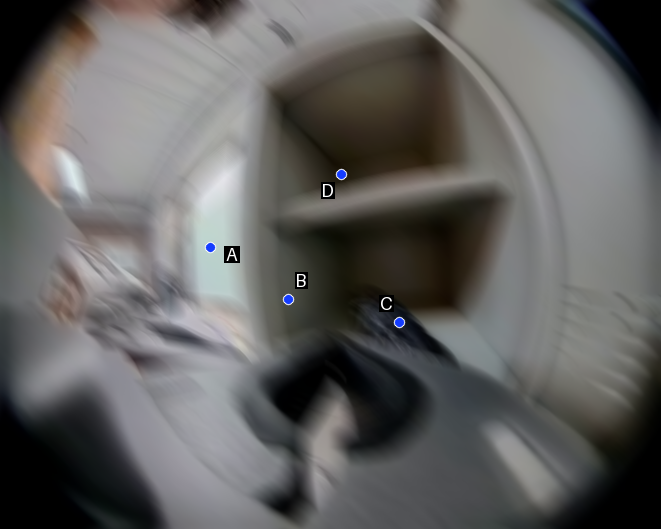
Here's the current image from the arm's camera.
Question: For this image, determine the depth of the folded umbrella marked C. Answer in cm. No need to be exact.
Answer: Approximately 17 cm.

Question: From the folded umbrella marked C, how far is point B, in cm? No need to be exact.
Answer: Approximately 16 cm.

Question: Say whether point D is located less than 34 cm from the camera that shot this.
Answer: No.

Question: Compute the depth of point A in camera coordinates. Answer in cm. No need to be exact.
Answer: Approximately 165 cm.

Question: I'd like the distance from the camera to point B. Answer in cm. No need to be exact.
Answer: Approximately 24 cm.

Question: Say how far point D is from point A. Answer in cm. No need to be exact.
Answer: Approximately 192 cm.

